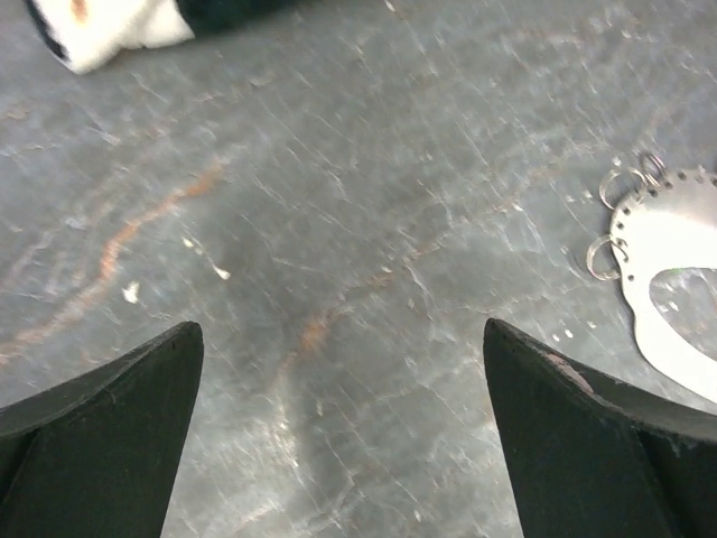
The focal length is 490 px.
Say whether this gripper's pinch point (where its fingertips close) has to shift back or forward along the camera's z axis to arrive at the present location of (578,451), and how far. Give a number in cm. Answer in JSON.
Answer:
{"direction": "back", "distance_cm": 6.0}

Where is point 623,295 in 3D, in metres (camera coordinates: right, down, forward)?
(0.142, 0.014, 0.262)

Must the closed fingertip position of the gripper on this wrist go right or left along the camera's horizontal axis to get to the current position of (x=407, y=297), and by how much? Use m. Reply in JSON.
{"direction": "right", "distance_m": 0.031}

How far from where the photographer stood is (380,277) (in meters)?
0.255

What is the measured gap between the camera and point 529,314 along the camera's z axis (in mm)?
257

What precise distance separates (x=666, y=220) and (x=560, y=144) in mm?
71

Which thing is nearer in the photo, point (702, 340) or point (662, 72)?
point (702, 340)

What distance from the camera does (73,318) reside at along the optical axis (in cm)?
24.2

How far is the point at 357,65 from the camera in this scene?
27.0cm

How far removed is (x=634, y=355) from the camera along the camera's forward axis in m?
0.258

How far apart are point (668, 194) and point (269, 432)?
0.251 meters

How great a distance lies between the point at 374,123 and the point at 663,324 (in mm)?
189

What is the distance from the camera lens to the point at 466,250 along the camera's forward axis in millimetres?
260

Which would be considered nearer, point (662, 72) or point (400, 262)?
point (400, 262)

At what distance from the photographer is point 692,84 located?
0.924 feet

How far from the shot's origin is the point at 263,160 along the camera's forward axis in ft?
0.851

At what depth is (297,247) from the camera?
25.4 centimetres

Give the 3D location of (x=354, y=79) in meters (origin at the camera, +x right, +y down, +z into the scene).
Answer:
(-0.002, -0.106, 0.269)

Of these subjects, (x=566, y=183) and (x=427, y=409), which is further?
(x=566, y=183)

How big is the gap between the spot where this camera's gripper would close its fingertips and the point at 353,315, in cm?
10.2

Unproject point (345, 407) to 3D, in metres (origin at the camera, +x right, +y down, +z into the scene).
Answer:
(-0.007, 0.070, 0.245)

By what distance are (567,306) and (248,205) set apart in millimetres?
178

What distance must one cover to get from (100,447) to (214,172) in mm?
193

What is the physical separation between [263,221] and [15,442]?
197 mm

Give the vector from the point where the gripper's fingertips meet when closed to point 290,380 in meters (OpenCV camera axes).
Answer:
(-0.029, 0.037, 0.096)
